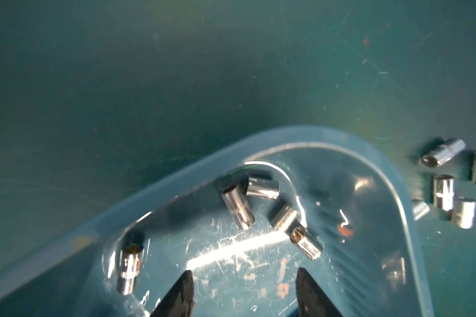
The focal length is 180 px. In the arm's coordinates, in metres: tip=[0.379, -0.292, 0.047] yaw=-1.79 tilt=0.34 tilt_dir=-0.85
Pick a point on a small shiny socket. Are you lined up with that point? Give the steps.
Small shiny socket: pixel (446, 151)
Going straight down, the gripper lands at: (237, 230)
Offset right in the picture ~ 0.169 m
Offset up in the picture ~ 0.047 m
Picture right, in the arm's axes = (cos(yaw), sin(yaw)) = (cos(-1.79), sin(-1.79)) = (-0.217, -0.976)
Picture up, in the arm's axes = (-sin(yaw), cos(yaw)) = (0.976, -0.217)
Move = offset right * picture right + offset up * picture up = 0.169 * (-0.217, -0.976) + 0.047 * (0.976, -0.217) = (0.009, -0.175) m
New position = tip + move = (0.379, -0.292) + (0.009, -0.175) = (0.388, -0.467) m
Distance to move = sqrt(0.009**2 + (-0.175)**2) = 0.175 m
Lined up (within 0.02 m)? 0.175 >= 0.02, so no
